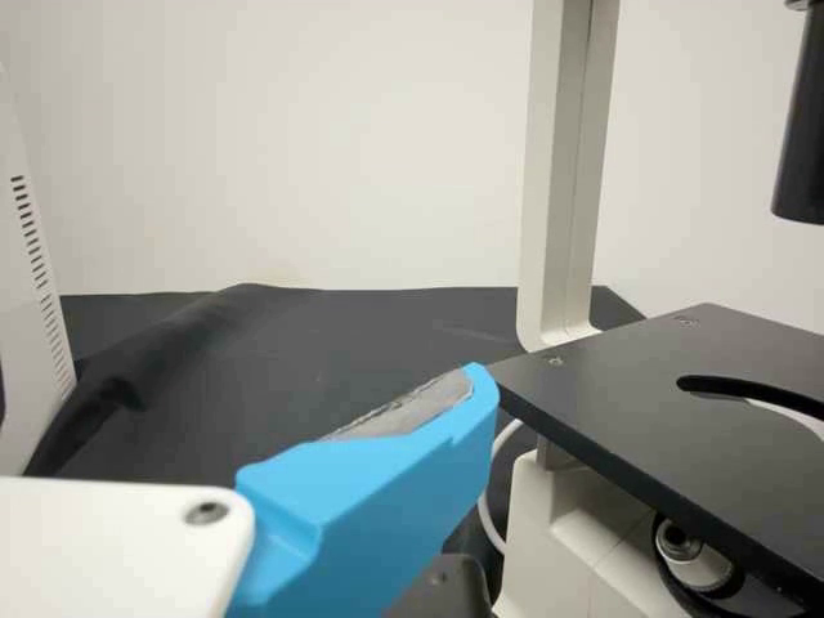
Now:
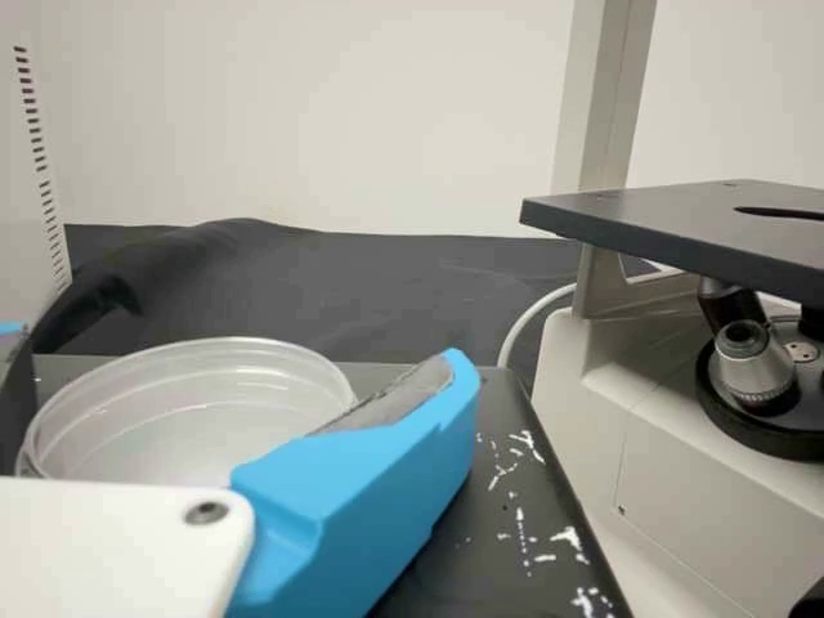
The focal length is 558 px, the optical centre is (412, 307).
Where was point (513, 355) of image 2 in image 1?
[497, 462]
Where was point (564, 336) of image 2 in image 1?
[532, 481]
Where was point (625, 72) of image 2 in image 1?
[578, 227]
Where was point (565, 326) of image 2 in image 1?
[532, 472]
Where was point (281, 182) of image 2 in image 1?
[281, 245]
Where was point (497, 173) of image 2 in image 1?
[491, 229]
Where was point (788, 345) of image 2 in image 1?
hidden
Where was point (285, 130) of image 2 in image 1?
[283, 197]
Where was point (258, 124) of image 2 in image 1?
[257, 192]
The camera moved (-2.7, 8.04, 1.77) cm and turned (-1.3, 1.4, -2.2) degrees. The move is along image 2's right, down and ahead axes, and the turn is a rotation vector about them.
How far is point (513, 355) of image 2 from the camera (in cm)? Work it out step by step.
Match in image 1: (497, 462)
Lens distortion: small
Corrected for the turn = (497, 462) rotated by (1.3, -1.4, 2.2) degrees = (477, 451)
Parallax in y = 451 − 355 = 96 px
Pixels from centre = 451 − 307 = 144 px
Depth = (focal length × move down − pixels from centre × move ahead) / parallax = (558 × 8.04 − 144 × 1.77) / 96 = (4486.32 − 254.88) / 96 = 4231.44 / 96 = 44.1 cm
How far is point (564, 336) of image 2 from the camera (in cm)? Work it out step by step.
Match in image 1: (532, 481)
Lens distortion: small
Corrected for the turn = (532, 481) rotated by (1.3, -1.4, 2.2) degrees = (511, 471)
Parallax in y = 471 − 336 = 135 px
Pixels from centre = 471 − 307 = 164 px
Depth = (focal length × move down − pixels from centre × move ahead) / parallax = (558 × 8.04 − 164 × 1.77) / 135 = (4486.32 − 290.28) / 135 = 4196.04 / 135 = 31.1 cm
